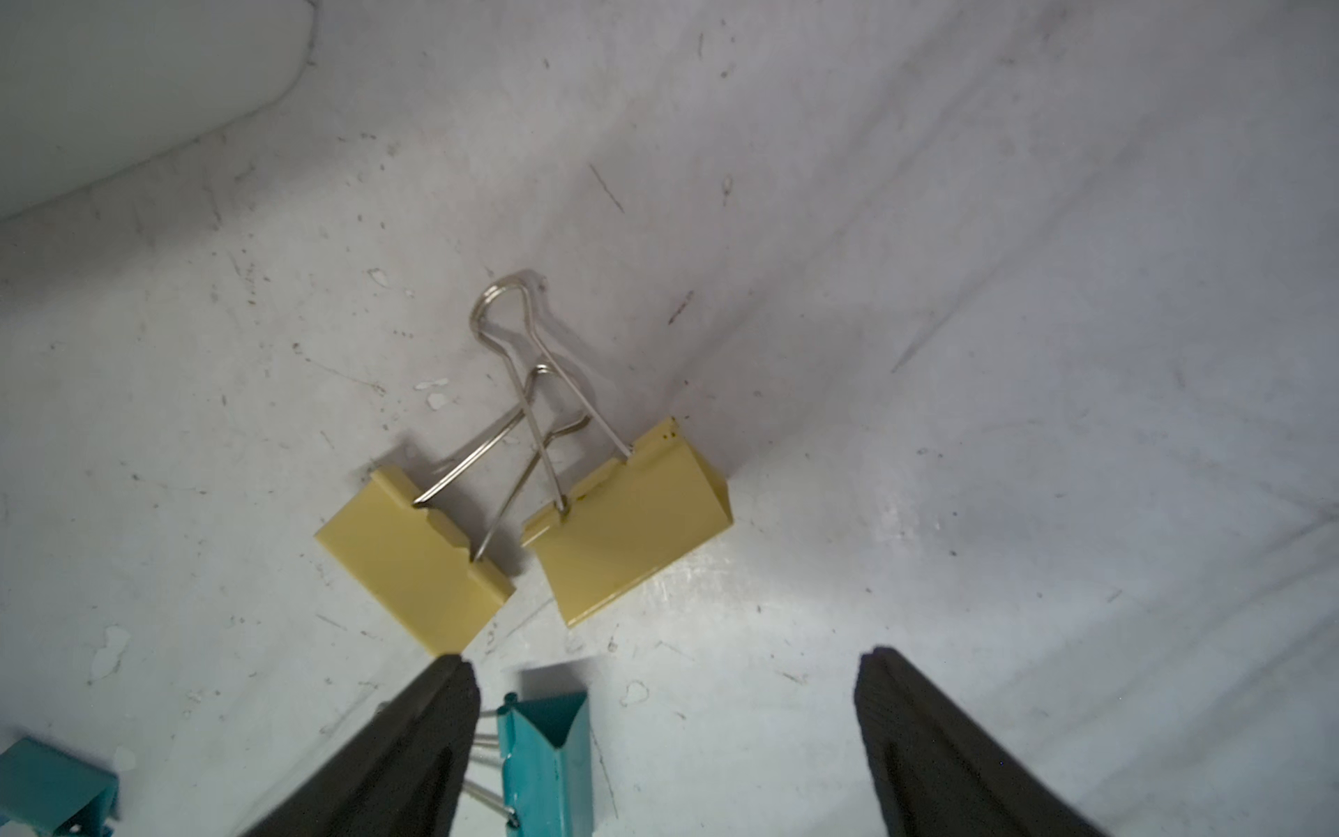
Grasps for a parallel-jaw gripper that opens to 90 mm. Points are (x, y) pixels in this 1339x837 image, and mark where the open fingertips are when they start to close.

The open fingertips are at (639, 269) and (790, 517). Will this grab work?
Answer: No

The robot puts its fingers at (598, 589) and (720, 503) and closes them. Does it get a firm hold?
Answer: No

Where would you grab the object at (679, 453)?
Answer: [[519, 592], [781, 436]]

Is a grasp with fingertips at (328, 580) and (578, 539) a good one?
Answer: No

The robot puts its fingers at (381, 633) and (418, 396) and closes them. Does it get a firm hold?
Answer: Yes

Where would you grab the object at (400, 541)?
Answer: [[361, 438], [508, 653]]

